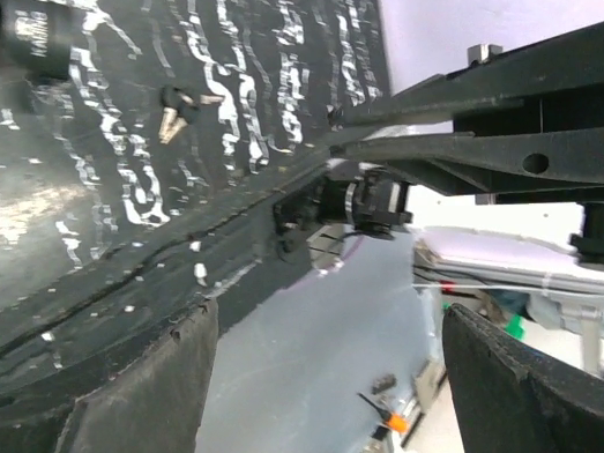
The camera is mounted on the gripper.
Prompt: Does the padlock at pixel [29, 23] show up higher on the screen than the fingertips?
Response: yes

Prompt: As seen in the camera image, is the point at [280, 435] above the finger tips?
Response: no

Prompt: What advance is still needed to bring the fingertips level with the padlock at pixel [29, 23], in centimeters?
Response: 27.3 centimeters

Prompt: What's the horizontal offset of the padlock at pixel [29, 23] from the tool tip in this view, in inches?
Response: left 8.7 inches

